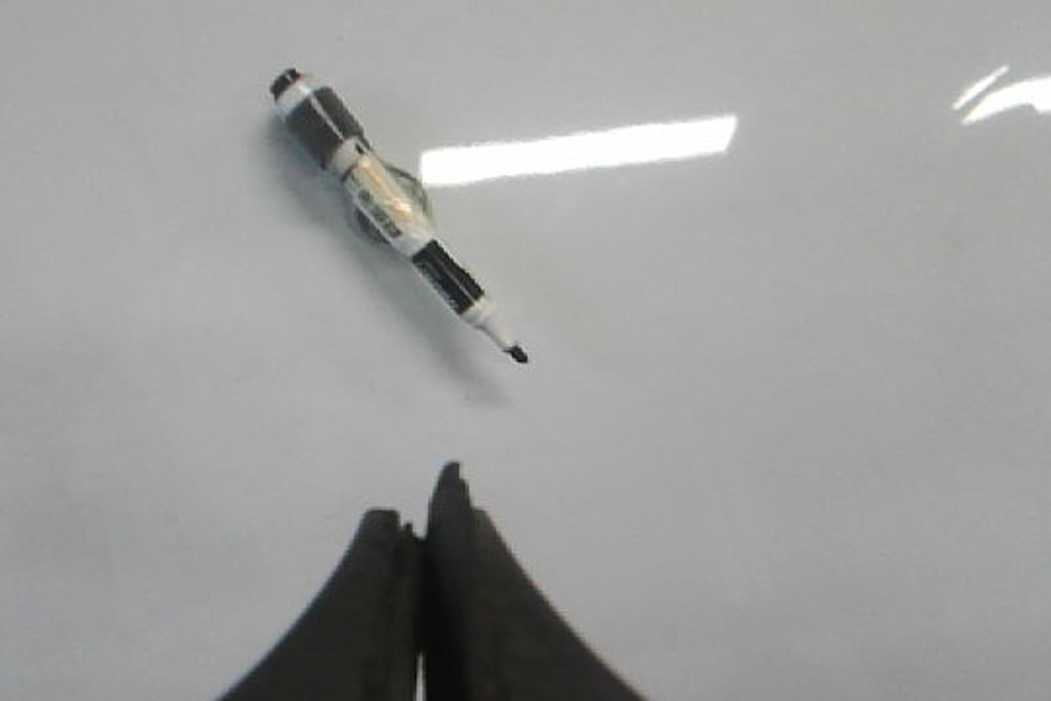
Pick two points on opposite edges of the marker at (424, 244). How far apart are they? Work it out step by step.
True size ~ 14.0 cm
Opposite edges: (282, 73), (522, 362)
Apparent size = sqrt((522 - 282)**2 + (362 - 73)**2) = 376 px
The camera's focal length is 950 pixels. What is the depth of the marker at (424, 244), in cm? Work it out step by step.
Distance = focal length * true size / apparent size = 950 * 14.0 / 376 = 35.4 cm
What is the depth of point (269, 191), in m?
0.38
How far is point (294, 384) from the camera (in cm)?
38.5
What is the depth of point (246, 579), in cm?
39.3
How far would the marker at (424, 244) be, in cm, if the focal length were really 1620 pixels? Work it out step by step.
Distance = focal length * true size / apparent size = 1620 * 14.0 / 376 = 60.3 cm
